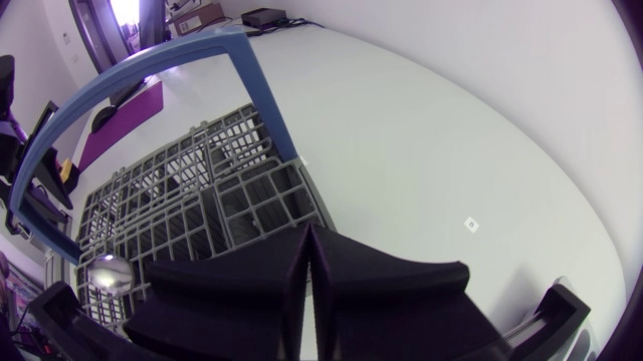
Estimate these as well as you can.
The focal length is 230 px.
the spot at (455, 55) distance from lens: 36.4 cm
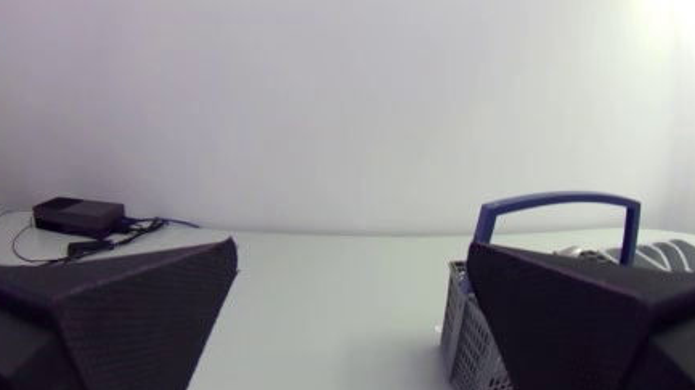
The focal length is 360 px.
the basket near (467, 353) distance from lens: 32.5 cm
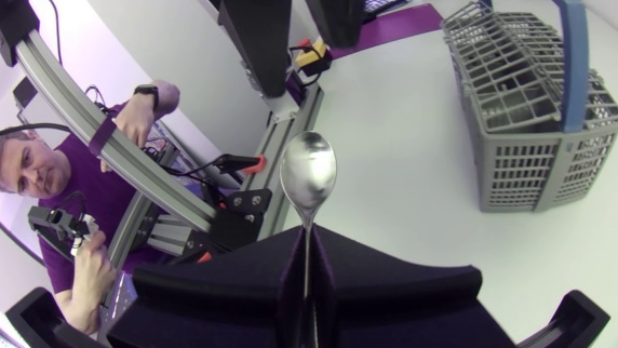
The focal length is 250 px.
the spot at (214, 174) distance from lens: 163.3 cm
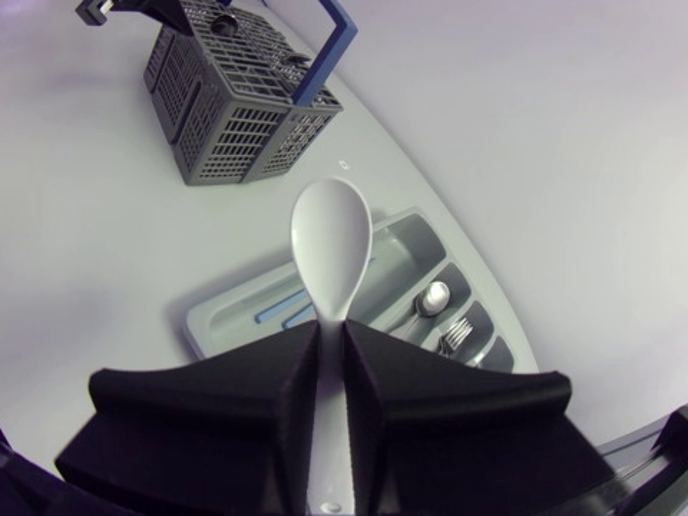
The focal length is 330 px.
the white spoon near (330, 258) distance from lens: 10.3 cm
